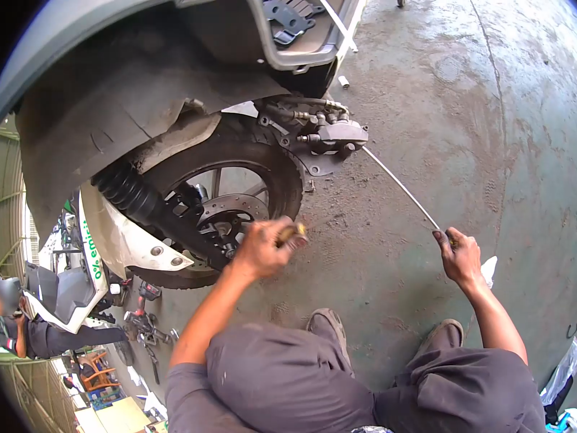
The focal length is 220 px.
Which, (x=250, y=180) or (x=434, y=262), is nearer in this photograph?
(x=434, y=262)

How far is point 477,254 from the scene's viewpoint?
0.310 meters

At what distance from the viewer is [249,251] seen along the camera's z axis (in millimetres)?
356

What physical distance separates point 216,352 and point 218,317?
0.099 m

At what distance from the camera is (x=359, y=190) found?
21.36 inches

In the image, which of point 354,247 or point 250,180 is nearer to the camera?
point 354,247

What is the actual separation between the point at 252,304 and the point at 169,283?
0.302 meters

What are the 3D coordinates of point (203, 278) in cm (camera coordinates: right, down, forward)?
(-21.0, 15.0, 50.7)

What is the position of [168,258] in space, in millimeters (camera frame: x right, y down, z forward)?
(-191, 63, 310)

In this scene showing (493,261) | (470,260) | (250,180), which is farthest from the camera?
(250,180)

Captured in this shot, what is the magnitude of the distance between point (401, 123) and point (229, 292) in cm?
55.2

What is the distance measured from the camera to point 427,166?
0.458 m

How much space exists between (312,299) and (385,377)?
0.326 meters

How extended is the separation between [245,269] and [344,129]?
10.91 inches

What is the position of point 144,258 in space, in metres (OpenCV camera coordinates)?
(-0.215, 0.060, 0.277)

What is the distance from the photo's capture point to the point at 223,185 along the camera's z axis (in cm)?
78.2

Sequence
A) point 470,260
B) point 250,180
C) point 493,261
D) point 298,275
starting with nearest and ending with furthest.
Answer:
point 470,260, point 493,261, point 298,275, point 250,180

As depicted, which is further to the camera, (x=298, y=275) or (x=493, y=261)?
(x=298, y=275)

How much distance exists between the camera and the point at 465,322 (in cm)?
37.8

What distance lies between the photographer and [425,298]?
0.443 m

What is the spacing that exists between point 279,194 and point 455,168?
1.410 ft

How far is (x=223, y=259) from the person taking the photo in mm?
413

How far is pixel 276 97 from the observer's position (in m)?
0.296
